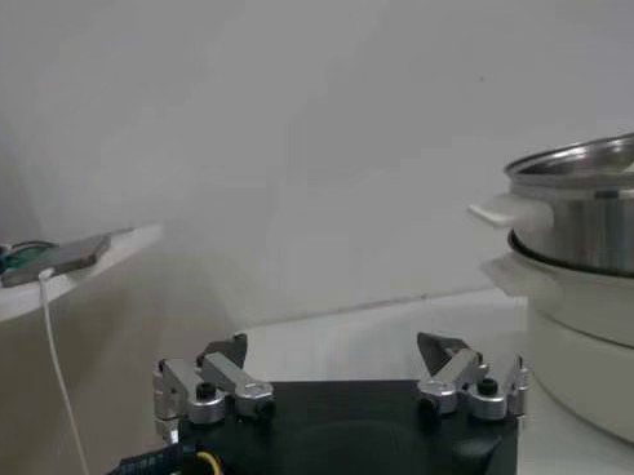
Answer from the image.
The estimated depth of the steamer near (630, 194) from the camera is 279 mm.
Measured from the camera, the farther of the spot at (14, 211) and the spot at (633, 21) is the spot at (14, 211).
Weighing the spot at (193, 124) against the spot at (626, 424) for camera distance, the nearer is the spot at (626, 424).
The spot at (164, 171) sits 693 mm from the camera.
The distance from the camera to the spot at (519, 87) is 636 mm.
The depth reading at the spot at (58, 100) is 676 mm.
